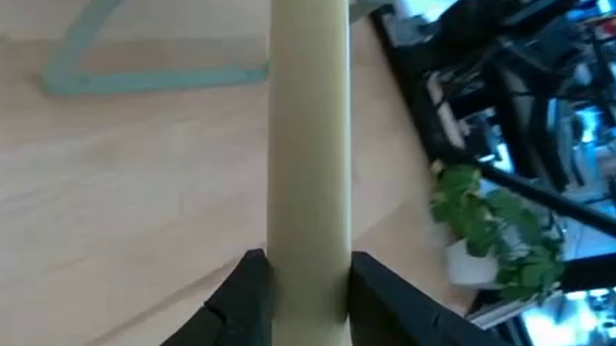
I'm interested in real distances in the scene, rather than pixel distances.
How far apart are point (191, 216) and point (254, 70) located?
172 millimetres

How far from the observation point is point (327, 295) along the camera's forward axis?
0.097m

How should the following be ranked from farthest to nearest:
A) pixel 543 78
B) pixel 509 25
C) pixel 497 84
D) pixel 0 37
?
pixel 497 84 > pixel 543 78 > pixel 509 25 > pixel 0 37

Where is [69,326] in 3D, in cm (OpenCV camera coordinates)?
(-13.4, 8.6, 23.5)

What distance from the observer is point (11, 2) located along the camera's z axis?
263 mm

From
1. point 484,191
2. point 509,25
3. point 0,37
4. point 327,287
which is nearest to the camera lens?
point 327,287

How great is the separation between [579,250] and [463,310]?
178mm

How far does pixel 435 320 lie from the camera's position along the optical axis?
0.233 feet

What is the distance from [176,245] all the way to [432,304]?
0.256m

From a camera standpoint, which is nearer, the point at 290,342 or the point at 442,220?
the point at 290,342

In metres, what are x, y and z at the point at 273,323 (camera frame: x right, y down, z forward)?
(-0.008, 0.034, 0.098)

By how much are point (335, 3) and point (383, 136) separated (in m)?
0.512

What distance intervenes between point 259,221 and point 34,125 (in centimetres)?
19.0

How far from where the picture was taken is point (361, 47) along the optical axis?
2.063 feet

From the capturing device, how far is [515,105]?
3.364ft

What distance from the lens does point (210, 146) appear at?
0.360 m

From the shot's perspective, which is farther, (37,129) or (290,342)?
(37,129)

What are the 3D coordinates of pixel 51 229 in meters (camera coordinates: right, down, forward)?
(-0.148, 0.033, 0.243)

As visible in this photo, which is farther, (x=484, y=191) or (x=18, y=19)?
(x=484, y=191)

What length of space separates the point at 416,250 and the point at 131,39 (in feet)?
1.401

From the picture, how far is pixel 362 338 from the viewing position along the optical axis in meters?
0.094

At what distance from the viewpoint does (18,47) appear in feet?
0.850

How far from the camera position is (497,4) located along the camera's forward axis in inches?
23.71
